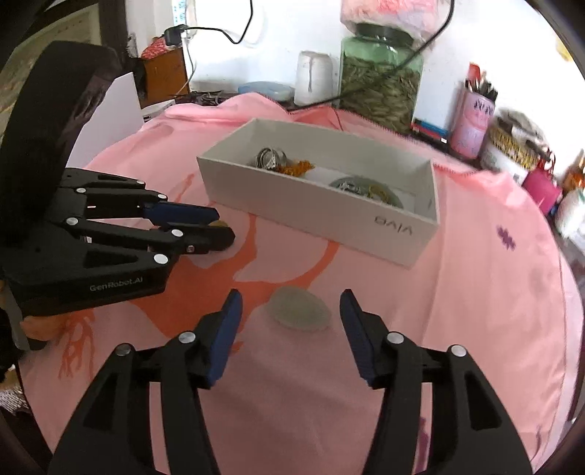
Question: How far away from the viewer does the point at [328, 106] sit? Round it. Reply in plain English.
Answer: Looking through the camera, the point at [328, 106] is about 26 centimetres away.

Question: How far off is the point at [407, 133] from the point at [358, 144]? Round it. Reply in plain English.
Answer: The vector from the point at [358, 144] to the point at [407, 133] has a length of 16 centimetres.

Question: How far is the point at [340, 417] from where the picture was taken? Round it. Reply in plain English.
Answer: The point at [340, 417] has a depth from the camera of 9 centimetres.

